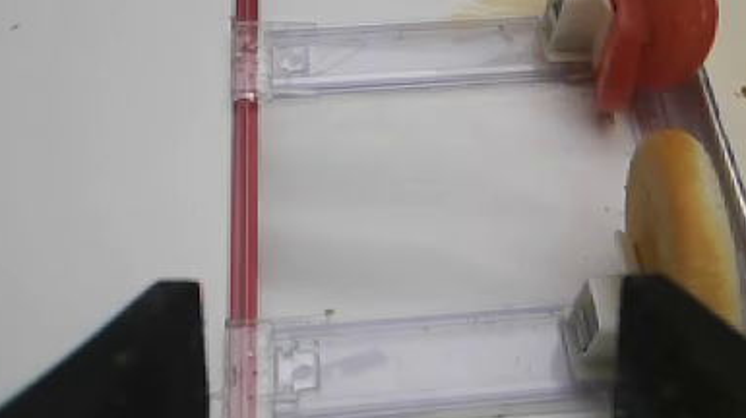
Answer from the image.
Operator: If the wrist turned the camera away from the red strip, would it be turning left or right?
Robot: right
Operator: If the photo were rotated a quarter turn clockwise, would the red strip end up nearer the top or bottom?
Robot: top
